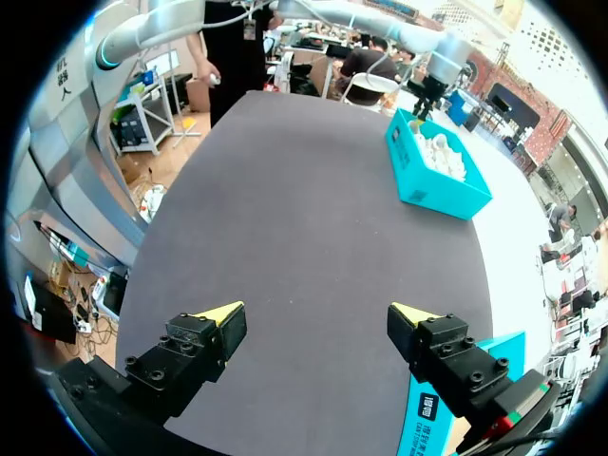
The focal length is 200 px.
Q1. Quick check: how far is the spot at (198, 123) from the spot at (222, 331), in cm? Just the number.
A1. 254.5

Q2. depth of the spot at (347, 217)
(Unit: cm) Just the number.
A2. 47.2

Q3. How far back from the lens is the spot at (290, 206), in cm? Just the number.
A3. 45.8

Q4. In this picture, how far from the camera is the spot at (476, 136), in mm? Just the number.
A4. 3462

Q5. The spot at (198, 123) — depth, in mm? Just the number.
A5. 1772

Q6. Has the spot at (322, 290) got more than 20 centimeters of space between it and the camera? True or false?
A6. True

